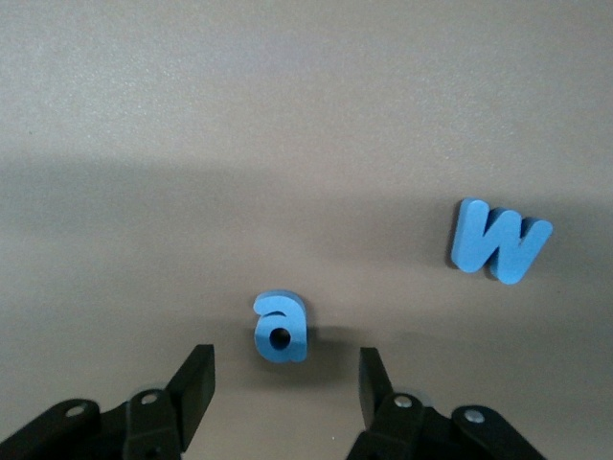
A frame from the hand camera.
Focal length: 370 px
<question>Calculate the distance from the spot at pixel x=164, y=212 to the spot at pixel x=210, y=264. (Unit: centimetres) A rough figure will do. Digits only.</question>
<answer>3</answer>
<question>What's the 3D distance the spot at pixel x=568, y=32 to the spot at pixel x=127, y=110? (Unit: centimetres) A rough figure will do. Digits only.</question>
<answer>18</answer>
<question>From the spot at pixel x=423, y=424, how far is the spot at pixel x=510, y=153? (Unit: centimetres) A rough figure will do. Digits only.</question>
<answer>12</answer>
